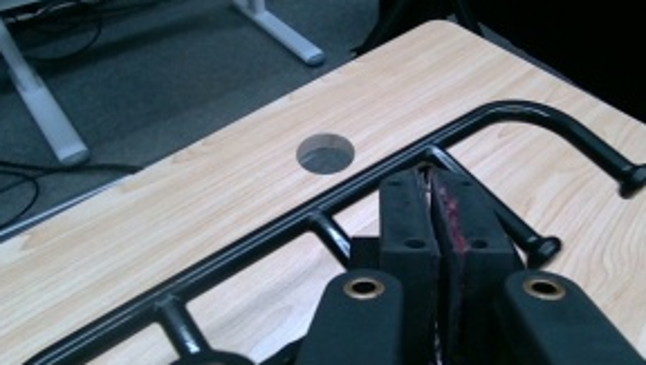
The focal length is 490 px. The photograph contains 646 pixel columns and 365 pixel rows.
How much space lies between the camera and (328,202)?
0.139 meters

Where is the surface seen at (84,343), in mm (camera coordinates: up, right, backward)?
(-36, -53, -115)

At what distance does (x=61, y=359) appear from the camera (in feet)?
0.371

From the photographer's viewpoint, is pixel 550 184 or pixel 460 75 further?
pixel 460 75

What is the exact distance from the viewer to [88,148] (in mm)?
1310

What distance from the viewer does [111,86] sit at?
1.479 metres

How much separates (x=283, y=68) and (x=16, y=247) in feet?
4.028

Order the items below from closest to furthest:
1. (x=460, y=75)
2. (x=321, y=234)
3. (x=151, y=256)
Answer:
(x=321, y=234) → (x=151, y=256) → (x=460, y=75)

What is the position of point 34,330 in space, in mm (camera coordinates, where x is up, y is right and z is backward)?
(-93, -179, -324)

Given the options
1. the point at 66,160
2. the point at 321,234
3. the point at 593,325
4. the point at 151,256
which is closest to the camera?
the point at 593,325

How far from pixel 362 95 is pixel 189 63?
1.196m

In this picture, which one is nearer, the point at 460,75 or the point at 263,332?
the point at 263,332

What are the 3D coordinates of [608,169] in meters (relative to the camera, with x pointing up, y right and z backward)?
(0.004, 0.093, -0.149)

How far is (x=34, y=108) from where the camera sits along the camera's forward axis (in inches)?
53.64

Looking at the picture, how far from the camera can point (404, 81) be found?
0.478m

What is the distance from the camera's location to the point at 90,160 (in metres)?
1.286

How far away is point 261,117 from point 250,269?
0.522ft

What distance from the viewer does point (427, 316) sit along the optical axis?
79mm

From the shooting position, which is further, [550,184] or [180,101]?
[180,101]

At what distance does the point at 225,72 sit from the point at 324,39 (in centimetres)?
35.5

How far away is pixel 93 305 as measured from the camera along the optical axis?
0.332 m

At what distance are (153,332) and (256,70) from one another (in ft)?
4.183

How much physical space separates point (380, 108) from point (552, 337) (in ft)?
1.330
